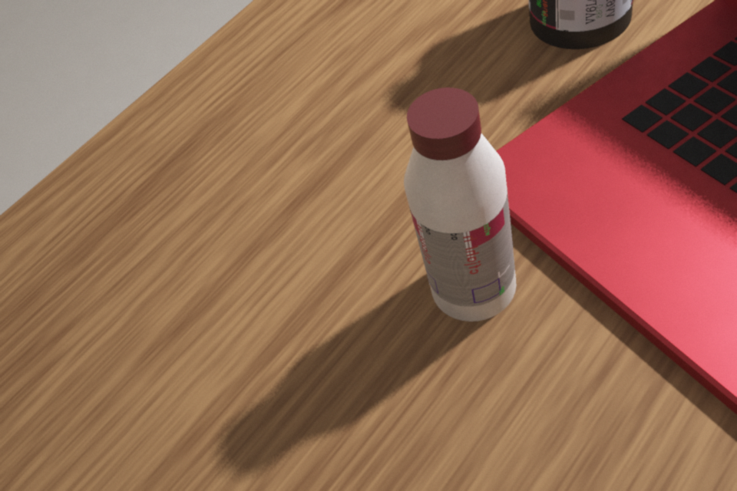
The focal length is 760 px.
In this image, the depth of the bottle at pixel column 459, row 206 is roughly 32.9 cm.
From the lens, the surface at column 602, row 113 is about 45.5 cm away.
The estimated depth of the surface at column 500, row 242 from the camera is 35.9 cm.
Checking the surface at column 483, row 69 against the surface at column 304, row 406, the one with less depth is the surface at column 304, row 406.
